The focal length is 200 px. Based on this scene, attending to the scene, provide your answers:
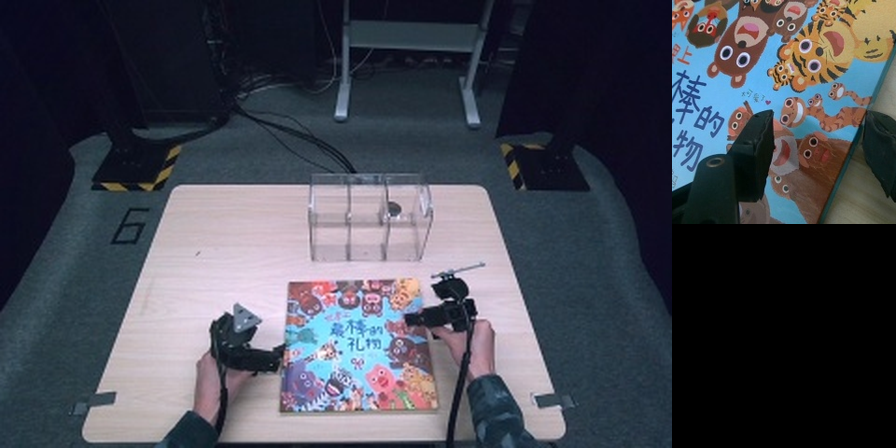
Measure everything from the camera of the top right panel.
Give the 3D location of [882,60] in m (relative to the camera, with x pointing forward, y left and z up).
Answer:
(0.090, -0.046, 0.024)

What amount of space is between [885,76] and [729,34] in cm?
11.4

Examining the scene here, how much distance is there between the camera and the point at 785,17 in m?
0.137

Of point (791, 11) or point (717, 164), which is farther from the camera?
point (791, 11)

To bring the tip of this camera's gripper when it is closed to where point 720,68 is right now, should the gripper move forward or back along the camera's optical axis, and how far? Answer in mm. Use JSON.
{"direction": "forward", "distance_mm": 39}

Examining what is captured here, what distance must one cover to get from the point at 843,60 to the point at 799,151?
0.050m

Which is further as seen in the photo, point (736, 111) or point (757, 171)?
point (736, 111)

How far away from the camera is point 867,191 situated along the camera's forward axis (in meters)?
0.105

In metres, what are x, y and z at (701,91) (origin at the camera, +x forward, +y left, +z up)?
(0.151, 0.059, 0.015)

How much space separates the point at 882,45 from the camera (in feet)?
0.301

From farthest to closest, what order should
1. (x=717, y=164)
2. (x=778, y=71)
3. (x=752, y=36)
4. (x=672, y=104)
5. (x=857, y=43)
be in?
1. (x=672, y=104)
2. (x=752, y=36)
3. (x=778, y=71)
4. (x=857, y=43)
5. (x=717, y=164)

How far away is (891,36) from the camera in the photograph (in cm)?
9.1

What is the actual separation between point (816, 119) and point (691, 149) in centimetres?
9.0

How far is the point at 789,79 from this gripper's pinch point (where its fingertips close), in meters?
0.029

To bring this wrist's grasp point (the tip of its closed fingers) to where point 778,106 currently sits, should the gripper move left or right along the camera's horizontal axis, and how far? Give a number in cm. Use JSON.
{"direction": "left", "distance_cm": 2.2}

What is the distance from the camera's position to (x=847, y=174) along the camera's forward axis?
0.112 meters

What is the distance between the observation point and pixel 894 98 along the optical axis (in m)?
0.110

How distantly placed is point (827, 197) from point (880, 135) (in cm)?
3.7

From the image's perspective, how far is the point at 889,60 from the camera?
9.1cm

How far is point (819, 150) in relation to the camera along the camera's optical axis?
0.094m

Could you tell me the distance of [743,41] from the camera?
14.8cm

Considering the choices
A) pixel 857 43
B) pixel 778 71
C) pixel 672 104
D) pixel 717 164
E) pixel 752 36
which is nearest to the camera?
pixel 717 164

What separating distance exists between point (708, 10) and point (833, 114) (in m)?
0.144

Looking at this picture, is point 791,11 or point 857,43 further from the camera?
point 791,11

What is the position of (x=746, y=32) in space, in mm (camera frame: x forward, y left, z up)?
(149, 26, 58)

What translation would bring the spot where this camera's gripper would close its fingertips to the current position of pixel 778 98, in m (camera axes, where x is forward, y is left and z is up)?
(0.001, 0.022, 0.014)

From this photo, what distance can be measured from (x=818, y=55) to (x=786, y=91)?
0.025 meters
